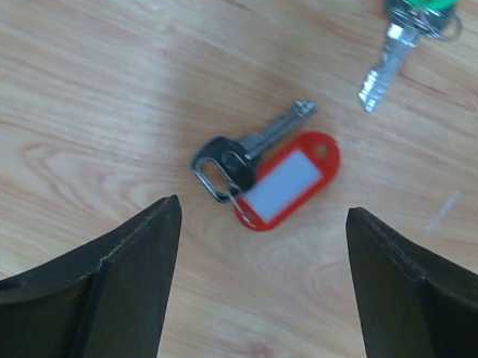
For my lab report, what is the width of the red-tagged key seen at column 305, row 166? (Unit: centimeters)
=> 2.2 cm or so.
Give the depth of the red-tagged key seen at column 305, row 166 relative to the camera. (Unit: centimeters)
=> 16.6 cm, roughly.
The red-tagged key seen at column 305, row 166 — how long is it? (Unit: centimeters)
=> Estimated 4.9 cm.
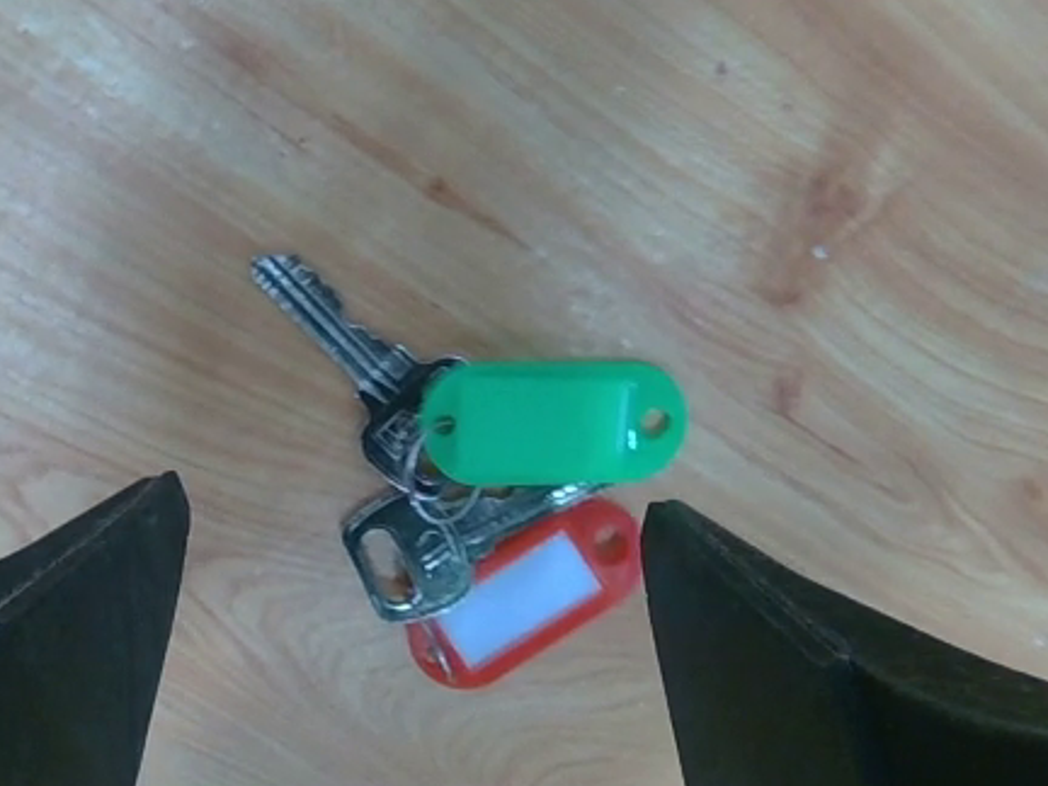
For my lab report, what is the width of the green-tagged key seen at column 508, row 425? (Unit: centimeters)
=> 2.1 cm or so.
Give the depth of the green-tagged key seen at column 508, row 425 relative to the camera. (Unit: centimeters)
=> 16.4 cm, roughly.
The green-tagged key seen at column 508, row 425 — how long is it? (Unit: centimeters)
=> Estimated 4.8 cm.
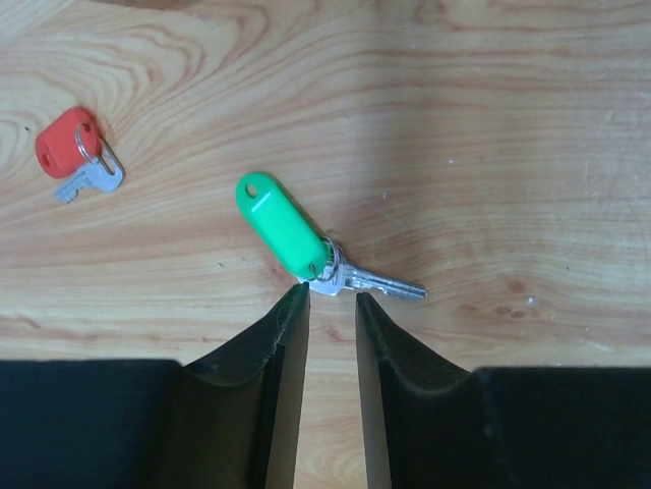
Give the depth of the green-tagged key seen at column 268, row 209 relative to the camera. (Unit: centimeters)
=> 15.7 cm, roughly.
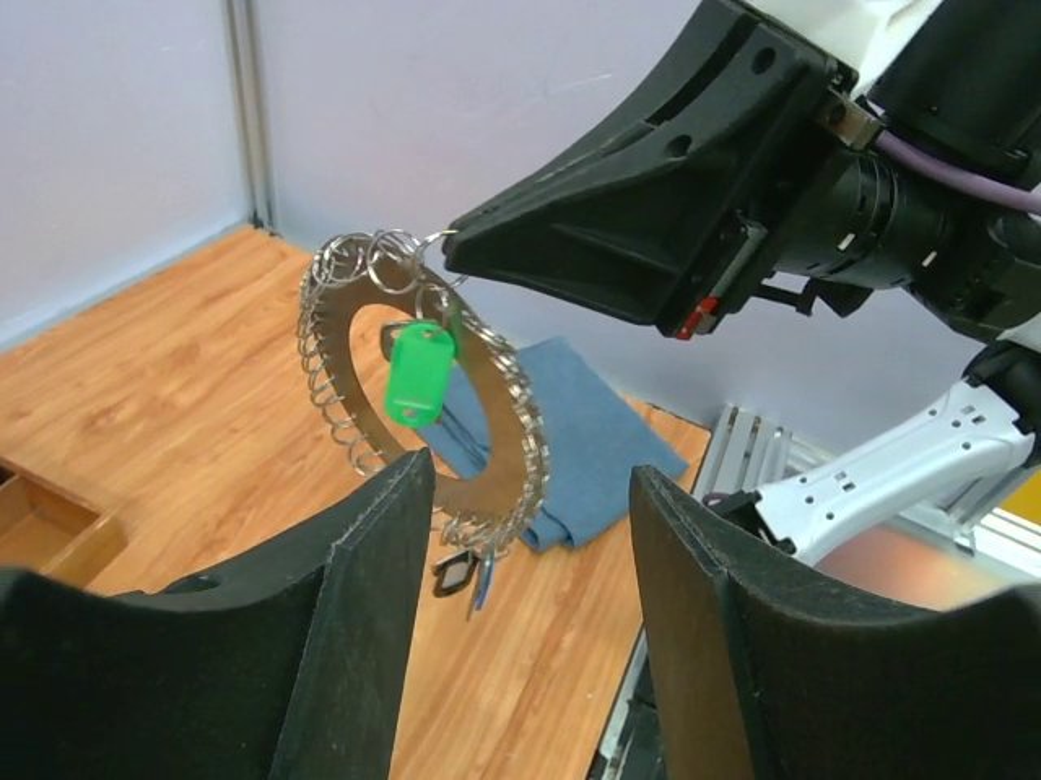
Give the depth of the green-tagged key seen at column 425, row 348 relative to the camera. (Unit: centimeters)
=> 22.0 cm, roughly.
